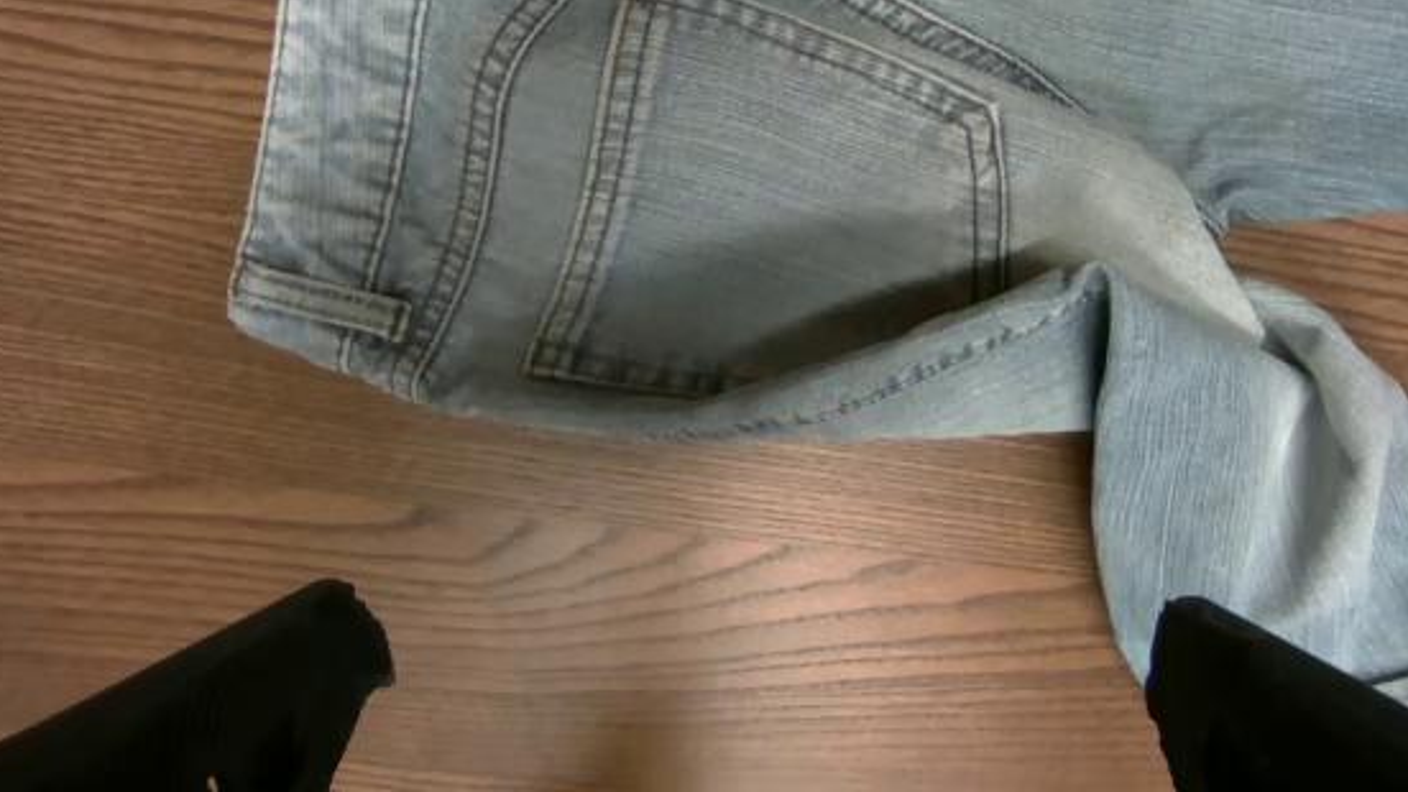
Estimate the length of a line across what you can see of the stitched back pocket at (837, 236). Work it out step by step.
Physical span ≈ 14.0 cm
Edge pixels: (588, 172), (1001, 278)
Span in the image = √((1001 − 588)² + (278 − 172)²) = 426 px
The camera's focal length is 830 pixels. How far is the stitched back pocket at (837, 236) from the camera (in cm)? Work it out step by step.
Distance = focal length × physical span ÷ span in the image = 830 × 14.0 ÷ 426 = 27.3 cm
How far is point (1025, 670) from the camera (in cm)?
33.0
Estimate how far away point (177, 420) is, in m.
0.284
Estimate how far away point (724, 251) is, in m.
0.274
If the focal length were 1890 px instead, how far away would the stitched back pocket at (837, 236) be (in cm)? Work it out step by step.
Distance = focal length × physical span ÷ span in the image = 1890 × 14.0 ÷ 426 = 62.1 cm
